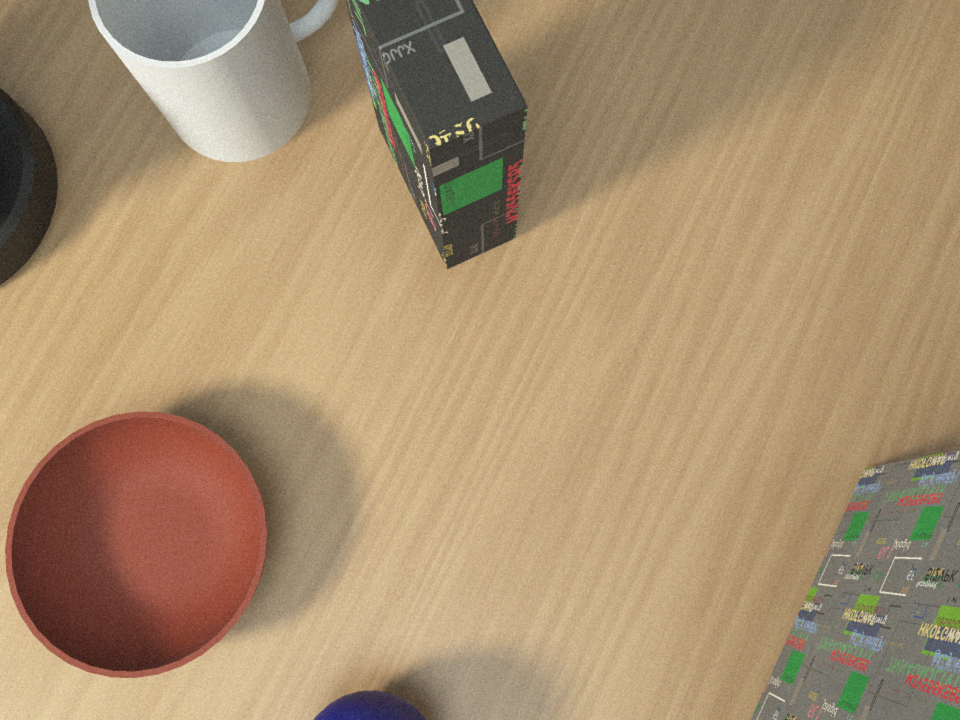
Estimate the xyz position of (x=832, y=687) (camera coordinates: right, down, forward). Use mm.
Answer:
(148, 138, 393)

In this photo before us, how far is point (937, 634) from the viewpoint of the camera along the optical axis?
1.089ft

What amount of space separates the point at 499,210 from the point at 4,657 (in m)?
0.34

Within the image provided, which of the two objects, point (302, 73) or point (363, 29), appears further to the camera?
point (302, 73)

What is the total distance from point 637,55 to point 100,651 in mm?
427

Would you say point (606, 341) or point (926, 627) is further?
point (606, 341)

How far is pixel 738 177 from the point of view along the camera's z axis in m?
0.52

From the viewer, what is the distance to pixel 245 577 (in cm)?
46.5

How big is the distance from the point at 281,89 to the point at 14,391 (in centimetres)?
21.6

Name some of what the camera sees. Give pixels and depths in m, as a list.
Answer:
- box (446,117): 0.357 m

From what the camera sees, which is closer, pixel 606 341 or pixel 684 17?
pixel 606 341

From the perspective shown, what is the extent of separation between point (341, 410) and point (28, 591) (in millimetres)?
174

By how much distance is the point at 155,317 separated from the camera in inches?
20.02

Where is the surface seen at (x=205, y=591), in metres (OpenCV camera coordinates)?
(-0.140, 0.118, 0.476)

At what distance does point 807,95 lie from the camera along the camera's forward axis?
1.739 ft

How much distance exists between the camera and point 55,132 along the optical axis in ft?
1.74

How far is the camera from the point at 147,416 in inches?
18.16

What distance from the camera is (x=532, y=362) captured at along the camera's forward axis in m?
0.50
